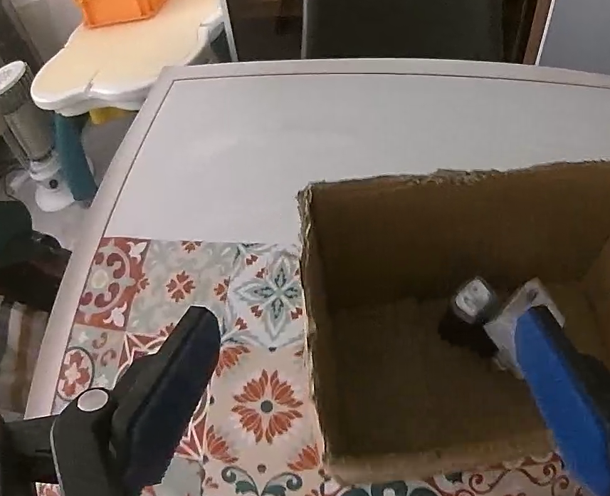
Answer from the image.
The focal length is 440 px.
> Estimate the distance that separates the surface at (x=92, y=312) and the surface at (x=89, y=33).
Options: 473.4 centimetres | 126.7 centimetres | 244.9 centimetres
126.7 centimetres
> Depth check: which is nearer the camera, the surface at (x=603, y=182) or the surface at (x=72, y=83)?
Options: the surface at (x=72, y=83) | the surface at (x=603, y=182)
the surface at (x=603, y=182)
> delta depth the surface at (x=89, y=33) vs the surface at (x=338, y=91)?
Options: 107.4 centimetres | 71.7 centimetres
71.7 centimetres
